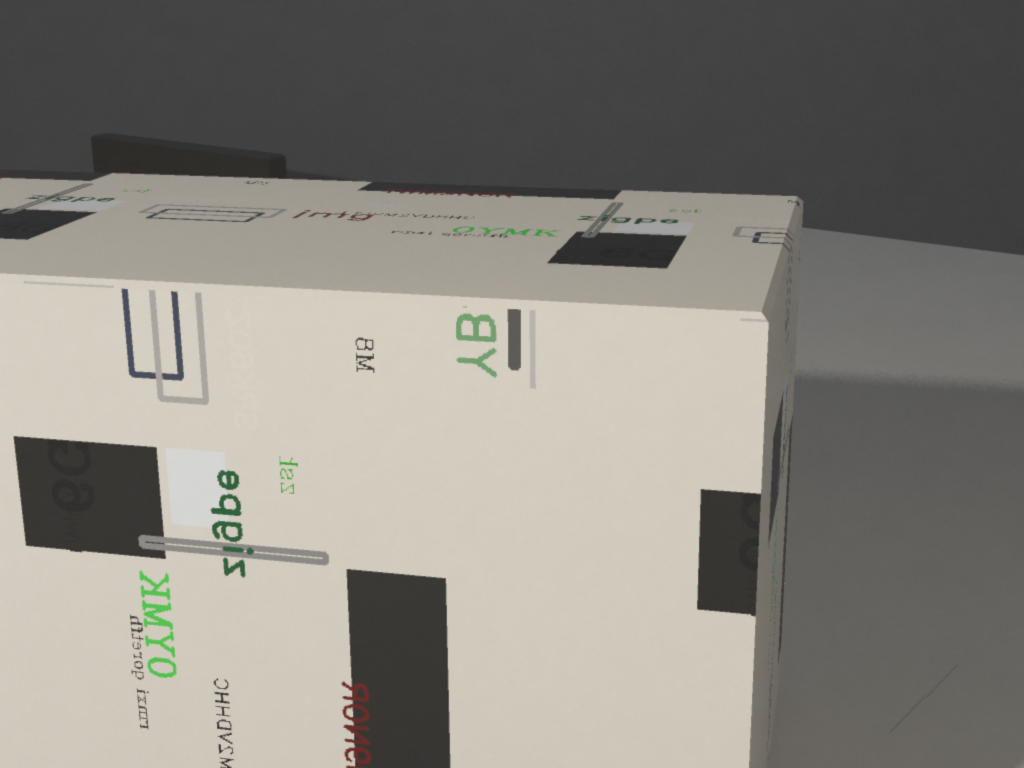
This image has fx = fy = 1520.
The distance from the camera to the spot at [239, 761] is 180 millimetres.
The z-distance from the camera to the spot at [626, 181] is 2903 millimetres.
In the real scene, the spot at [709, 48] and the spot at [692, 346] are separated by 2750 millimetres, point to point.
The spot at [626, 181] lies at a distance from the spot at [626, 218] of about 2740 millimetres.
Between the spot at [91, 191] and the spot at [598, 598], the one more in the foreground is the spot at [598, 598].
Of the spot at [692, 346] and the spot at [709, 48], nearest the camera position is the spot at [692, 346].
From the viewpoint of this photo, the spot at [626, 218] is 195 millimetres away.
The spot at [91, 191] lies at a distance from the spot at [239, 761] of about 86 millimetres.
